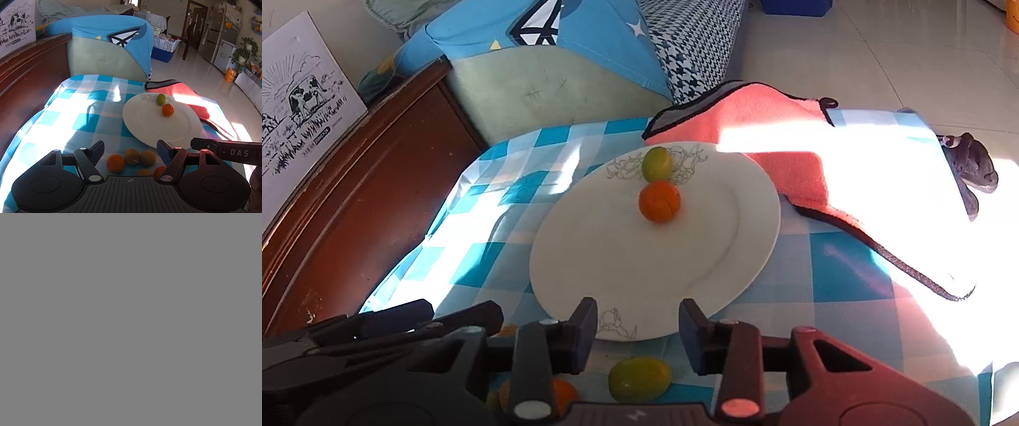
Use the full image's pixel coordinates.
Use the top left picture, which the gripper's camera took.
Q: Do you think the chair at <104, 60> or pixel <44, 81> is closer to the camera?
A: pixel <44, 81>
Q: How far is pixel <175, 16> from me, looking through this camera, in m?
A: around 3.191 m
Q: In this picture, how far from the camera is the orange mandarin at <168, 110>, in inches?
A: around 11.8 in
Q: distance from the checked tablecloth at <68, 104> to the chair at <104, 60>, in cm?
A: around 20.8 cm
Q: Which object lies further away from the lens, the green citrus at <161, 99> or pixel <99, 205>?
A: the green citrus at <161, 99>
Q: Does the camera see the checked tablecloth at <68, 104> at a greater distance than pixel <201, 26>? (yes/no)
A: no
